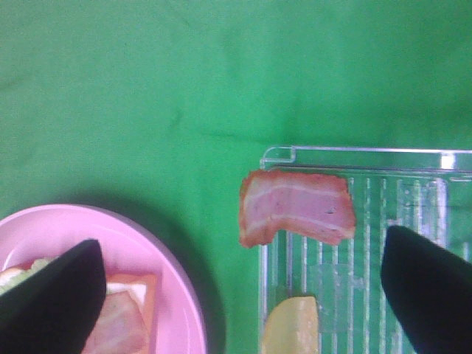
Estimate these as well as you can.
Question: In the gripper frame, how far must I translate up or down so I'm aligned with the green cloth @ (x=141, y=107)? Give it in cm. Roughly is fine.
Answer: Up: 1 cm.

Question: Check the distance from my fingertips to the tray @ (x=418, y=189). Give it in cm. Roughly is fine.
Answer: 19 cm.

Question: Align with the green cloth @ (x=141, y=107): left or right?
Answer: Left.

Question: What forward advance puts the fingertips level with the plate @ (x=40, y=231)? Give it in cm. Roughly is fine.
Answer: 16 cm.

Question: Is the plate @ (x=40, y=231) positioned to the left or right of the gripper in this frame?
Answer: Left.

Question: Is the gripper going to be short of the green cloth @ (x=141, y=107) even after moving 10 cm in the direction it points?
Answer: Yes.

